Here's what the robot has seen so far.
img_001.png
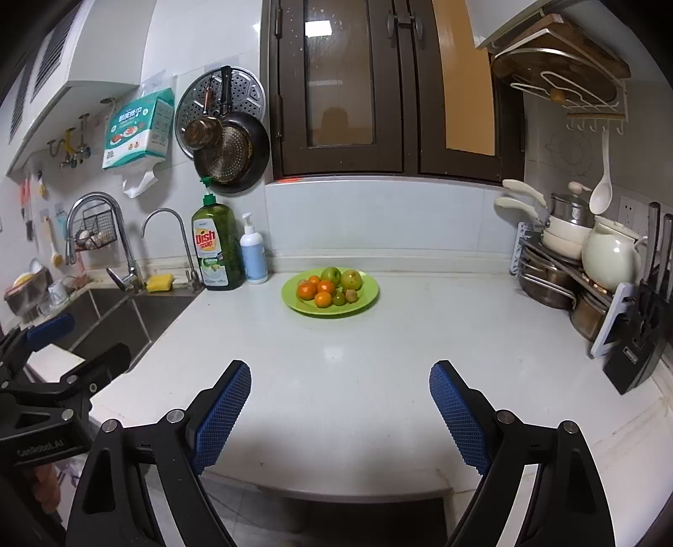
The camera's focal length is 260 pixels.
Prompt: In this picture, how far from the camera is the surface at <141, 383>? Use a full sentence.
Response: The estimated depth of the surface at <141, 383> from the camera is 33.7 centimeters.

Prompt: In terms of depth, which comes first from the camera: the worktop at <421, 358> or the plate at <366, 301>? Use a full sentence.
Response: Of the plate at <366, 301> and the worktop at <421, 358>, the one nearer the lens is the worktop.

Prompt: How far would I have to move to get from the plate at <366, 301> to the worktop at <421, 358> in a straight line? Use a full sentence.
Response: From the plate at <366, 301> to the worktop at <421, 358> it is 17.7 centimeters.

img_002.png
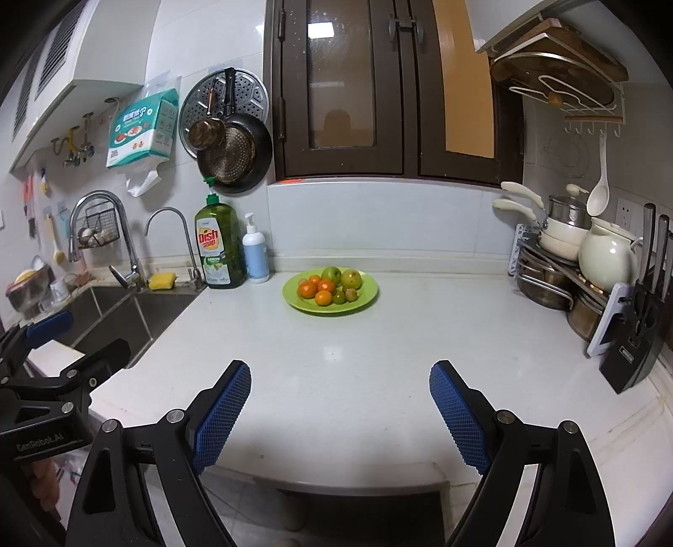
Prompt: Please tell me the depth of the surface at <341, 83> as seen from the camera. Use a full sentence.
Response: Relative to the camera, the surface at <341, 83> sits at a depth of 56.4 centimeters.

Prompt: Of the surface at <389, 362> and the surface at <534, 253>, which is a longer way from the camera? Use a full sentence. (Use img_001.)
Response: Ranking the surface at <389, 362> and the surface at <534, 253> by depth, the farther comes out as the surface at <534, 253>.

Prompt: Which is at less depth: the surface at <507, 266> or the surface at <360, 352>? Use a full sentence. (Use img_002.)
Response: Of the two, the surface at <507, 266> and the surface at <360, 352>, the one nearest the camera is the surface at <360, 352>.

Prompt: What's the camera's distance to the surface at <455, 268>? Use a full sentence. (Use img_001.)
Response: The camera depth at the surface at <455, 268> is 68.4 centimeters.

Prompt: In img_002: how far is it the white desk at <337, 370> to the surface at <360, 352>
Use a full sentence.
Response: The white desk at <337, 370> and the surface at <360, 352> are 5.8 centimeters apart.

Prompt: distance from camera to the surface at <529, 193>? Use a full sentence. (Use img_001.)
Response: The surface at <529, 193> has a depth from the camera of 49.2 centimeters.

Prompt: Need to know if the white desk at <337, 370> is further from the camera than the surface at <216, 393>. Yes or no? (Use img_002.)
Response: Yes.

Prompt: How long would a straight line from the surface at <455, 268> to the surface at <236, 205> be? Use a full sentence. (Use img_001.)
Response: Measured in 3D, the distance from the surface at <455, 268> to the surface at <236, 205> is 63.9 centimeters.

